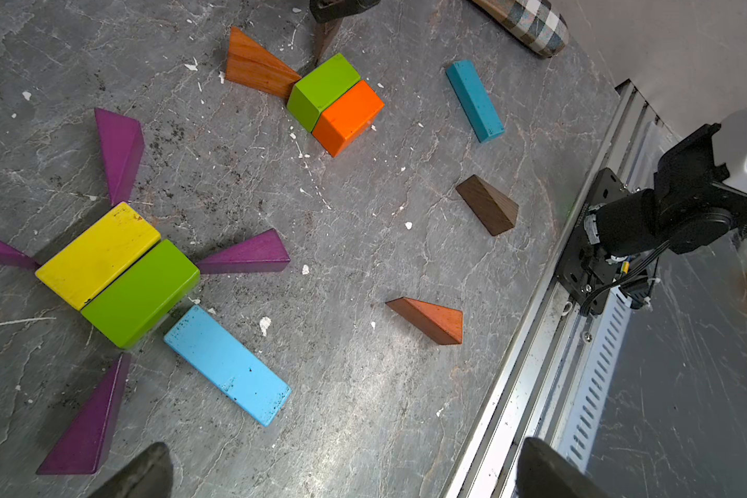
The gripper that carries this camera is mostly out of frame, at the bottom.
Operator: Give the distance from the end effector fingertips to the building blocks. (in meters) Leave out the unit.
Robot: 0.187
